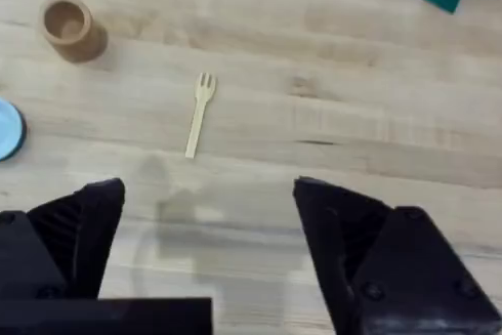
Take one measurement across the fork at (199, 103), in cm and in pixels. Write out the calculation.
Real size ≈ 10.8 cm
Opposite edges: (184, 153), (209, 73)
Apparent size = sqrt((209 - 184)^2 + (153 - 73)^2) = 84 px
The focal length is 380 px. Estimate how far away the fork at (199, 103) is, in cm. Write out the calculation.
Depth = focal length * real size / apparent size = 380 * 10.8 / 84 = 48.9 cm
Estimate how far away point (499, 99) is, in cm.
51.4
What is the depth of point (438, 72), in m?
0.510
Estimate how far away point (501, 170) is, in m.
0.504
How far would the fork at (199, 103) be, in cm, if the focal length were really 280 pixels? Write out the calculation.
Depth = focal length * real size / apparent size = 280 * 10.8 / 84 = 36.0 cm
